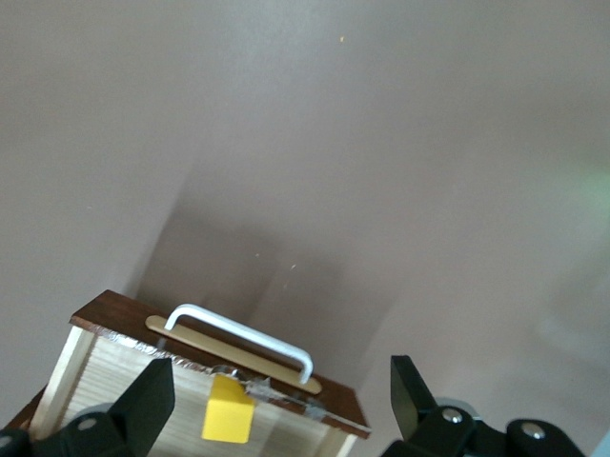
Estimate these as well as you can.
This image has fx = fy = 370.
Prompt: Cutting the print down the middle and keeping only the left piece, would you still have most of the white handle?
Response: yes

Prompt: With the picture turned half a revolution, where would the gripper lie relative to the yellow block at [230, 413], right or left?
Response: left

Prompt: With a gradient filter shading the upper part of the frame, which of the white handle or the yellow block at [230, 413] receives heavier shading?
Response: the white handle

